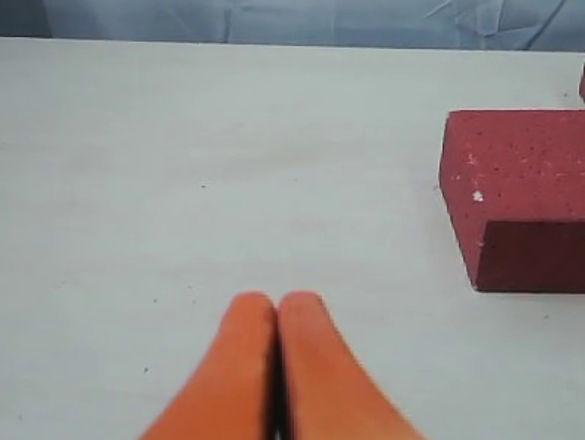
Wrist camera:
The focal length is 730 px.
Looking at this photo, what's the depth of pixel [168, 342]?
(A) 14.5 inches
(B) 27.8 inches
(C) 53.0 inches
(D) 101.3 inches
A
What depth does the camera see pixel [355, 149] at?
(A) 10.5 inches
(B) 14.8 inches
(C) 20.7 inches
C
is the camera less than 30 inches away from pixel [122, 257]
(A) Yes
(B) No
A
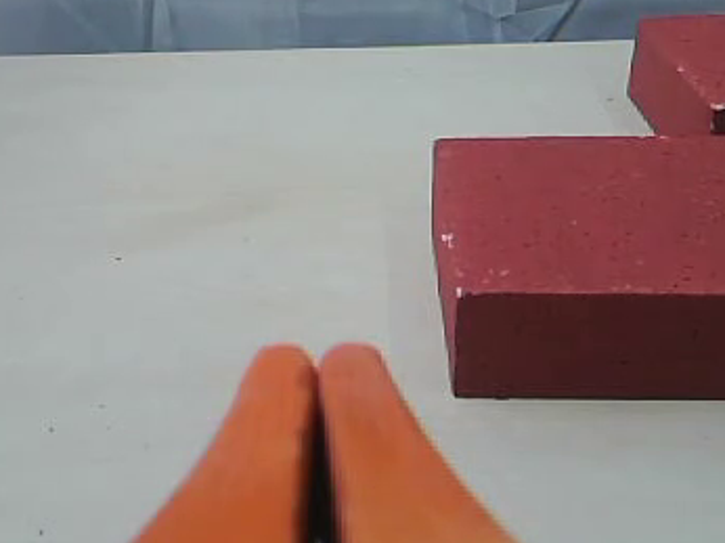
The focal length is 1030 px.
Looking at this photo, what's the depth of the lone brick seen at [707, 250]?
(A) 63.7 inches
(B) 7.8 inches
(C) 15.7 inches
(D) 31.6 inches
C
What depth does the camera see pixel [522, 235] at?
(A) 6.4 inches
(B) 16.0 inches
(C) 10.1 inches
B
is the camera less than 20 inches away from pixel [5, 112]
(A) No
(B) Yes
A
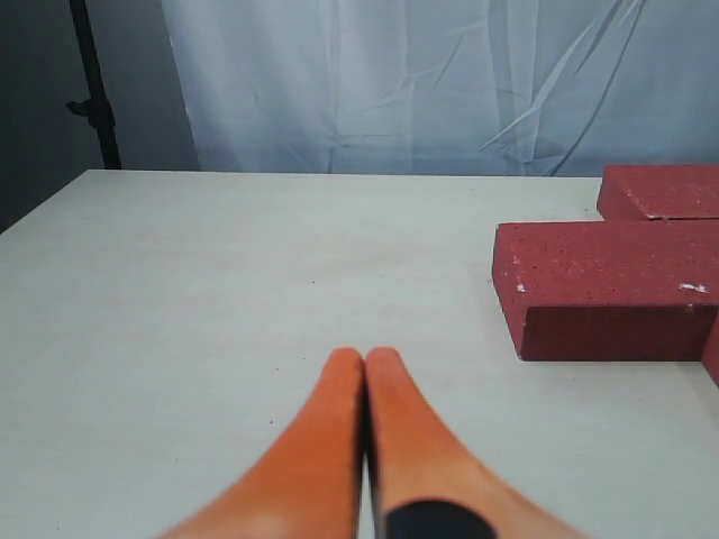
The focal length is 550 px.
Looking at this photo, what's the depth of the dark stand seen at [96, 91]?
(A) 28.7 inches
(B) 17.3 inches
A
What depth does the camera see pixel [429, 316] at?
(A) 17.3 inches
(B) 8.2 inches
A
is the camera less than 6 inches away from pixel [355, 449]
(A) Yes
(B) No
A
